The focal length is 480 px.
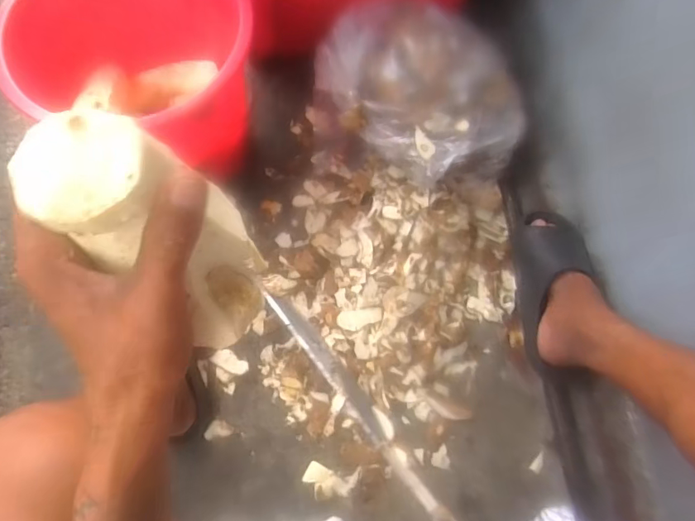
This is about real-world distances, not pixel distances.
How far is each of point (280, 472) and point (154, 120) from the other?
1.652ft

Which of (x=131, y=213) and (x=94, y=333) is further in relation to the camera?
(x=94, y=333)

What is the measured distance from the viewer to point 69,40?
0.677 meters

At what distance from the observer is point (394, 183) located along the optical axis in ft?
2.697

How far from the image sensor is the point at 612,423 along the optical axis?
0.666 metres

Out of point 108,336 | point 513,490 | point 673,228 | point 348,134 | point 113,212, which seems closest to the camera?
point 113,212

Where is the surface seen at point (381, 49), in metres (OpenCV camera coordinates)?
(0.049, -0.314, 0.712)

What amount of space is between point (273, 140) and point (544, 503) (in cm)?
69.6

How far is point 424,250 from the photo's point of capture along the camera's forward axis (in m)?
0.775

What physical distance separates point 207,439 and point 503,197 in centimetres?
58.5

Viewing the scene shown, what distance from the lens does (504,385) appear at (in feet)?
2.438

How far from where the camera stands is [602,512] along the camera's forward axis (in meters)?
0.651

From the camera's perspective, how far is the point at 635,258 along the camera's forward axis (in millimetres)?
652

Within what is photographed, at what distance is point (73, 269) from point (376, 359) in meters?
0.570

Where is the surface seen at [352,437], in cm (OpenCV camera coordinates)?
(0.6, 25.6, 71.3)

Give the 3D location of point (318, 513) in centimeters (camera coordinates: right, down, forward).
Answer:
(-4.1, 35.1, 68.0)

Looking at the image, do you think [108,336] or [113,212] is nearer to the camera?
[113,212]

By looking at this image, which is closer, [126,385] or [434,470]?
[126,385]

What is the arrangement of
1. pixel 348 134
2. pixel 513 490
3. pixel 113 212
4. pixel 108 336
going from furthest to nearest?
pixel 348 134
pixel 513 490
pixel 108 336
pixel 113 212

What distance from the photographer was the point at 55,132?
0.173m

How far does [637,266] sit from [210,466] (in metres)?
0.642

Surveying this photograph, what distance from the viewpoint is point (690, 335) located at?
1.949 feet

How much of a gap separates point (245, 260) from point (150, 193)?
0.214ft
